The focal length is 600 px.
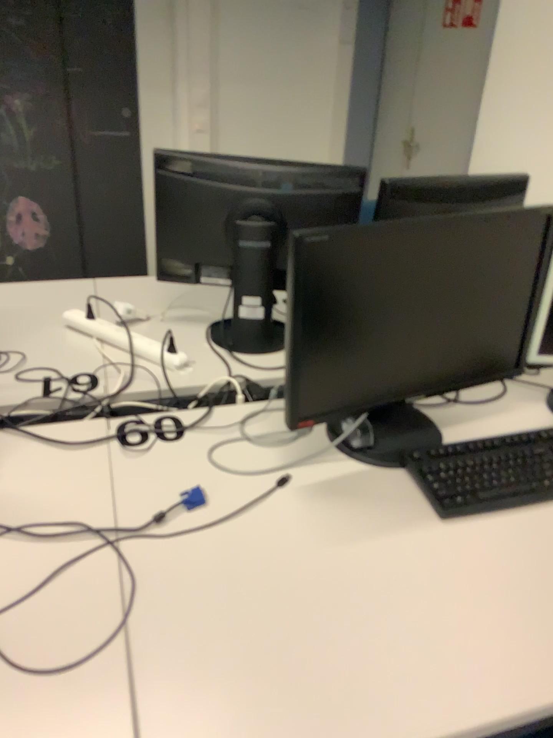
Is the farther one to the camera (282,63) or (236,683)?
(282,63)

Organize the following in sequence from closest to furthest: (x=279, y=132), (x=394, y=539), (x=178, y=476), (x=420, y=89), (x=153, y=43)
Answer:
(x=394, y=539)
(x=178, y=476)
(x=420, y=89)
(x=153, y=43)
(x=279, y=132)

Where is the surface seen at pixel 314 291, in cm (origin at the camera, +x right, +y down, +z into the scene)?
(6, -12, 101)

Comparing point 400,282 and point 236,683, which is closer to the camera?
point 236,683

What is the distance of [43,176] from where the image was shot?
369 centimetres

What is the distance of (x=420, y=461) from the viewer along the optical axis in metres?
1.18

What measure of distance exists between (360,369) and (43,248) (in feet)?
10.7

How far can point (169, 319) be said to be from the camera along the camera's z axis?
1.77m

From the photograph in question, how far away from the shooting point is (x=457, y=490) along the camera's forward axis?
1.11 meters

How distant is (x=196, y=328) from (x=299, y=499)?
763 mm

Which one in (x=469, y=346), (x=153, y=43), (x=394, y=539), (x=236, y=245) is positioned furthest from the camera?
(x=153, y=43)

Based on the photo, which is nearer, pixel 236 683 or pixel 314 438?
pixel 236 683

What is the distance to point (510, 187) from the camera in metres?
1.70

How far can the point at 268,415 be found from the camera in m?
1.35

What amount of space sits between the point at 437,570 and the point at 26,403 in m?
0.95

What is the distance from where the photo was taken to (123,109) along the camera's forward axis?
12.1 feet

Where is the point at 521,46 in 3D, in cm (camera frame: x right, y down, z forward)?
(91, -116, 222)

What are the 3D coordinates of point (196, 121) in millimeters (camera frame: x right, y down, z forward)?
(-494, -1488, 3736)

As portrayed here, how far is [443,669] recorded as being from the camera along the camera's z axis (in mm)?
812

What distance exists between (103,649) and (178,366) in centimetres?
82

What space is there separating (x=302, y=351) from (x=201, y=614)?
0.45 meters

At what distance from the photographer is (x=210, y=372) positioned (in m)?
1.52

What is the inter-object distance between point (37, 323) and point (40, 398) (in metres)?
0.43
